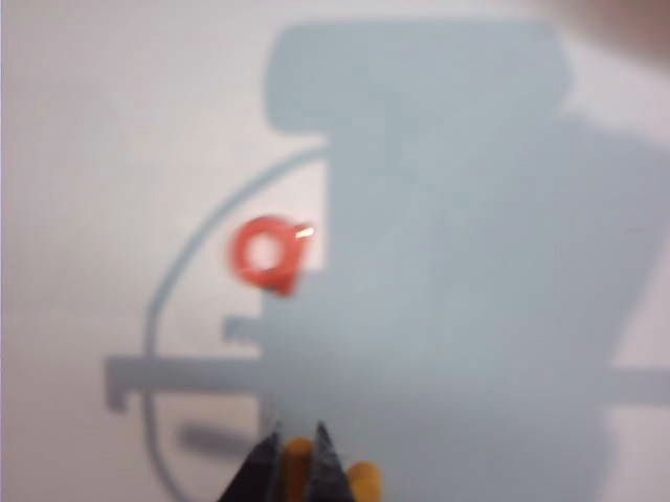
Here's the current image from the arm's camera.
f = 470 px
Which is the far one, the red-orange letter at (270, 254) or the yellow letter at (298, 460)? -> The red-orange letter.
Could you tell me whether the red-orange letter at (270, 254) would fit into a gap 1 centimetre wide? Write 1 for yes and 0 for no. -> 0
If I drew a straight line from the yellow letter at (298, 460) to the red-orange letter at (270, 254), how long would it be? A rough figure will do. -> 6 centimetres.
